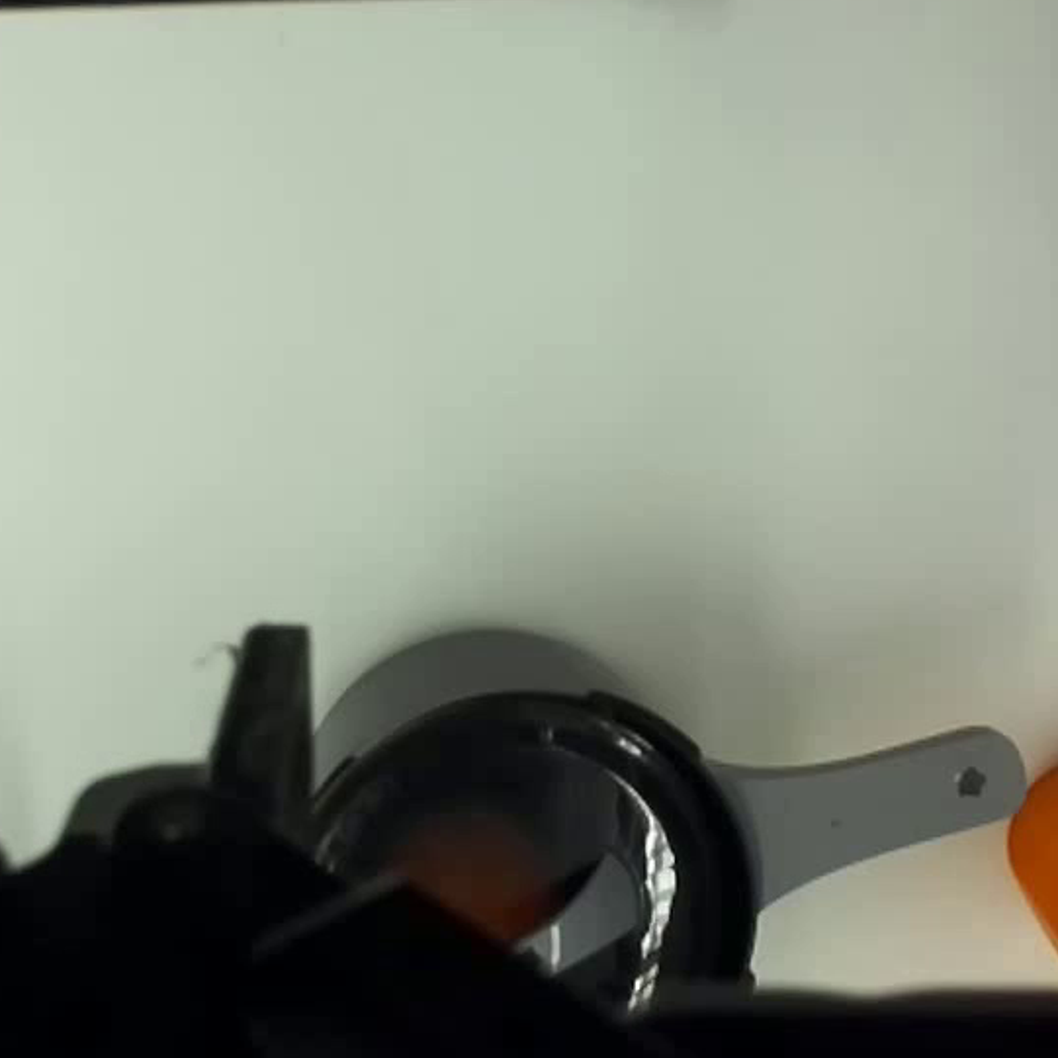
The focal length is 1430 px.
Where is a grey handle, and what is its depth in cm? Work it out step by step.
Position in the image: (847, 810)
Edge pixels: (746, 832), (1005, 738)
Apparent size = sqrt((1005 - 746)**2 + (832 - 738)**2) = 276 px
Real size ~ 7.3 cm
Depth = focal length * real size / apparent size = 1430 * 7.3 / 276 = 37.8 cm
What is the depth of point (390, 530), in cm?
41.5
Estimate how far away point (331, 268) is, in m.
0.40
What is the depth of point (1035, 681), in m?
0.43
